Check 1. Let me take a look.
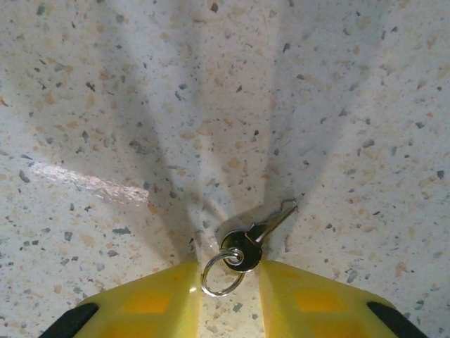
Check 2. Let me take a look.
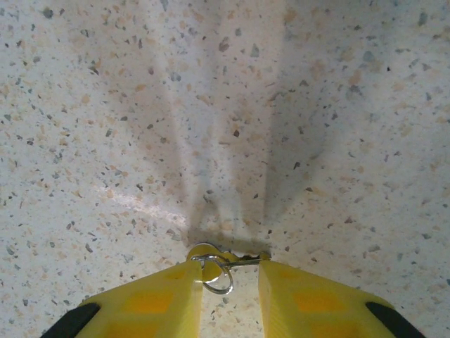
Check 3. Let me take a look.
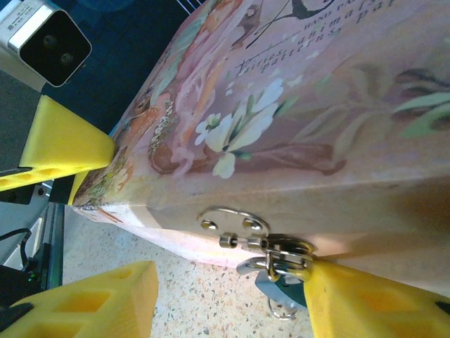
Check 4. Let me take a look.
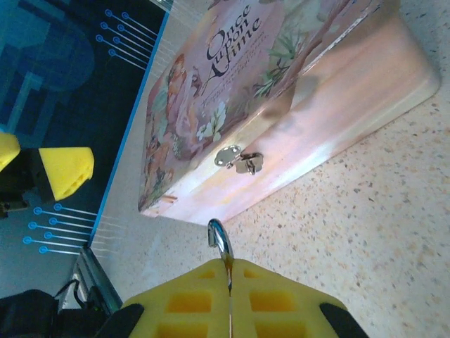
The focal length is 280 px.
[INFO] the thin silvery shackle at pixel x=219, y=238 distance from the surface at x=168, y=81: 248 millimetres
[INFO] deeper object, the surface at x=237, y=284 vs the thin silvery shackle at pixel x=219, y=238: the thin silvery shackle at pixel x=219, y=238
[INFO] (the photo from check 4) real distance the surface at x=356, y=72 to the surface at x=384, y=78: 20 millimetres
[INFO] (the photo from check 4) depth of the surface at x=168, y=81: 303 millimetres
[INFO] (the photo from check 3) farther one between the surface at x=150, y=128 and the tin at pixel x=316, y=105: the surface at x=150, y=128
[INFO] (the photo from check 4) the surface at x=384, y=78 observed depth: 152 millimetres
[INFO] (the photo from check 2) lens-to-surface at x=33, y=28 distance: 96 millimetres
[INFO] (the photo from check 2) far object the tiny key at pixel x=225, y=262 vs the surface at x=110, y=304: the tiny key at pixel x=225, y=262
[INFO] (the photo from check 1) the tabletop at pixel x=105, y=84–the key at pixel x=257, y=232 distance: 63 millimetres
